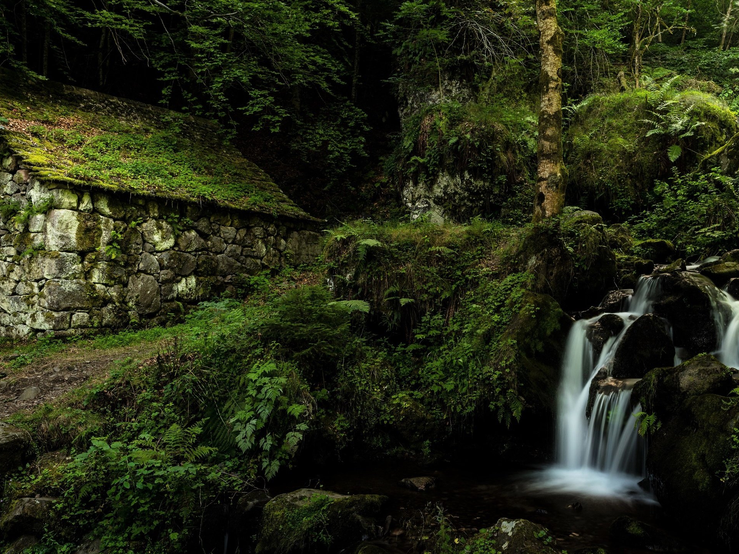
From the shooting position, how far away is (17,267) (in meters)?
8.72

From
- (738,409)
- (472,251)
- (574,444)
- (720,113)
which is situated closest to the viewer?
(738,409)

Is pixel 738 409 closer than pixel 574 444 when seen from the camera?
Yes

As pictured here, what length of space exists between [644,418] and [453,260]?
11.7 ft

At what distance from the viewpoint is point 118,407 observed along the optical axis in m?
6.05

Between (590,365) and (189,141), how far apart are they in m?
10.7

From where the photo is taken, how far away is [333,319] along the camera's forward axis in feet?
22.8

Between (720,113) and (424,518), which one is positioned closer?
(424,518)

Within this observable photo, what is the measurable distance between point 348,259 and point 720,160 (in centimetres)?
653

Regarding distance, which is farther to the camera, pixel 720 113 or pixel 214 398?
pixel 720 113

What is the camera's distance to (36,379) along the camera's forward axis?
7.09 m

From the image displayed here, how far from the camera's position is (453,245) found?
8120mm

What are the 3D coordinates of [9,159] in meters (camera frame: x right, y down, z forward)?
(-6.54, -2.14, 8.79)

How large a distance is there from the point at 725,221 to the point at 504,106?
548 centimetres

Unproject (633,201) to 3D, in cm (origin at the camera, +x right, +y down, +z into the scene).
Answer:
(492, -141, 973)

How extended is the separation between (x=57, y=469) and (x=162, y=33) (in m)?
13.8

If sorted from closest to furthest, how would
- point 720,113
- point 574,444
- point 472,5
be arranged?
point 574,444, point 720,113, point 472,5

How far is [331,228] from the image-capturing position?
13.2 metres

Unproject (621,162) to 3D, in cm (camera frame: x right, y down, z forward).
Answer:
(482, -219, 995)

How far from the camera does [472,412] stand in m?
6.25

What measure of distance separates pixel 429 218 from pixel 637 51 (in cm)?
750

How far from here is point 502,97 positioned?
40.4ft

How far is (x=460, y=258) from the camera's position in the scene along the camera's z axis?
793 cm
